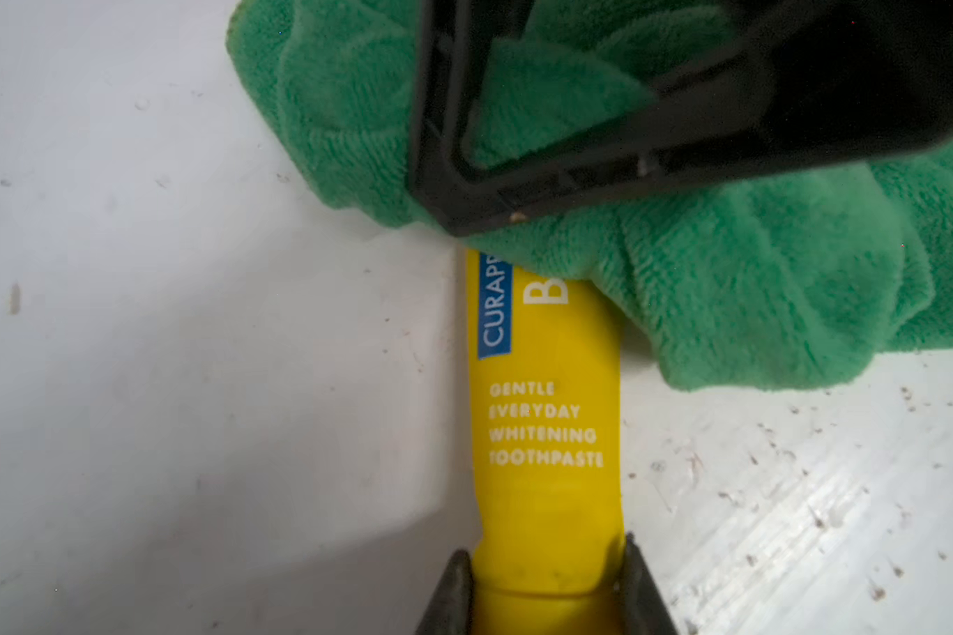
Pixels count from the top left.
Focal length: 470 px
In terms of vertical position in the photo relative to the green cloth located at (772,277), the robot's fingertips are further down.
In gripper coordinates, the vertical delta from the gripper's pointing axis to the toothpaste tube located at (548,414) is 0.028 m up.
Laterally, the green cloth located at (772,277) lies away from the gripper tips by 0.039 m right.
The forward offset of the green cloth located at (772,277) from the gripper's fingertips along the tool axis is 0.008 m.
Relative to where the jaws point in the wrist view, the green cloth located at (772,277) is 0.057 m up.
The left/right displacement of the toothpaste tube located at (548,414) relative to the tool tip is 0.003 m right.
